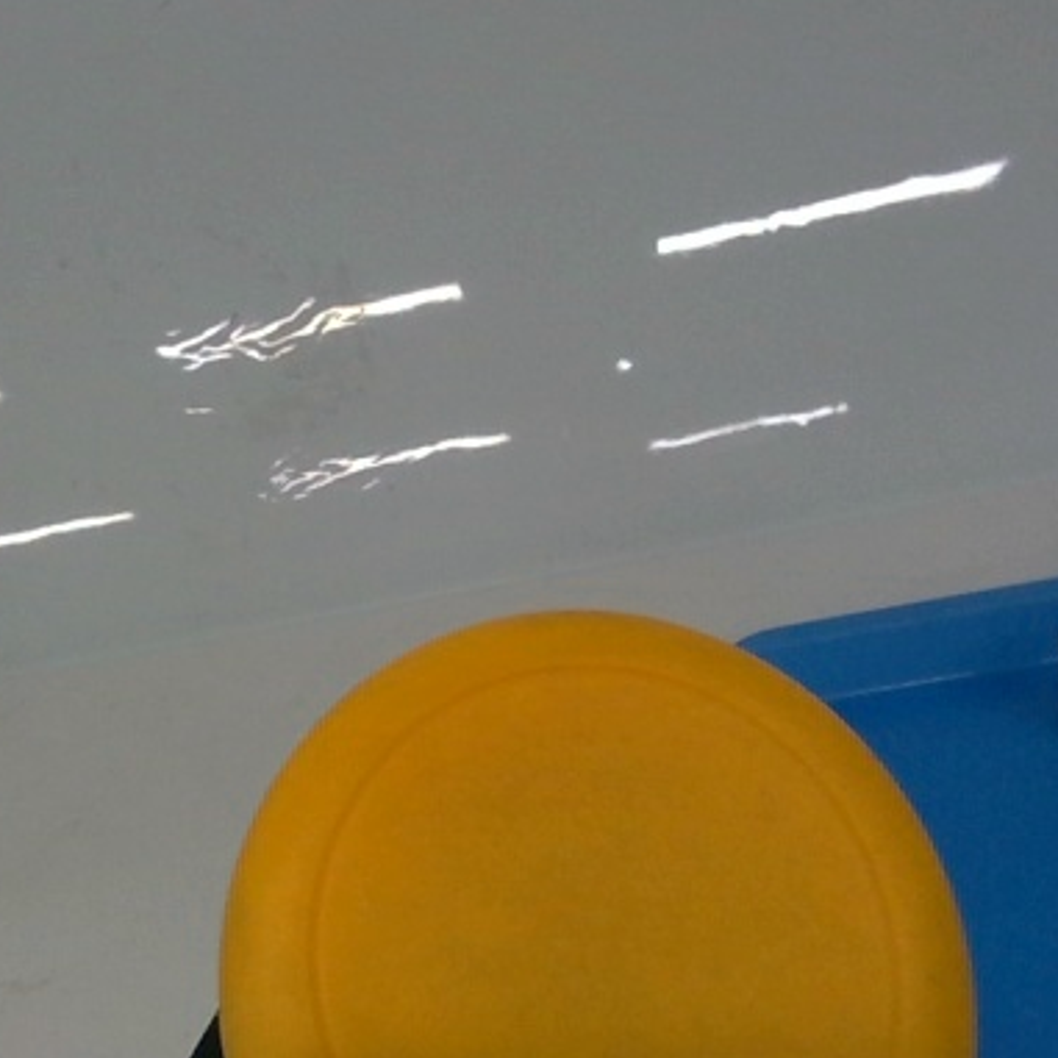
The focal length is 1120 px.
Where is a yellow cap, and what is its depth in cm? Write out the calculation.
Position in the image: (598, 937)
Edge pixels: (226, 924), (959, 924)
Size in the image = 959 - 226 = 733 px
Real size ~ 4.5 cm
Distance from the camera = focal length * real size / size in the image = 1120 * 4.5 / 733 = 6.9 cm
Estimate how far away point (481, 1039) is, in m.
0.07
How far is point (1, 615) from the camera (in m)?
0.74
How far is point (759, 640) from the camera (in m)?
0.52
